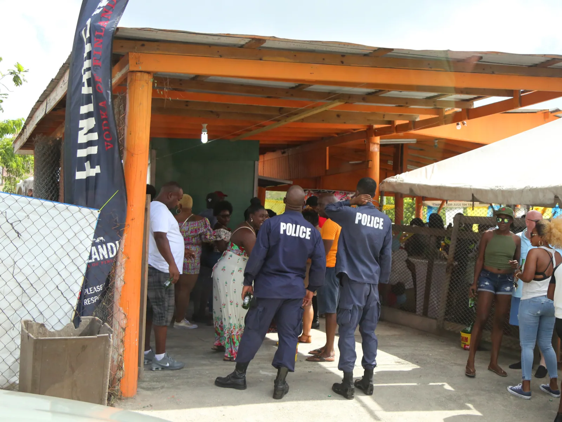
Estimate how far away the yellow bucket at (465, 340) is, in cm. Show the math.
Opposite edges: (465, 332), (465, 350)
True span: about 23.0 cm
Span in the image = 350 - 332 = 18 px
Focal length: about 540 px
Distance from the camera = focal length * true span / span in the image = 540 * 23.0 / 18 = 690.0 cm
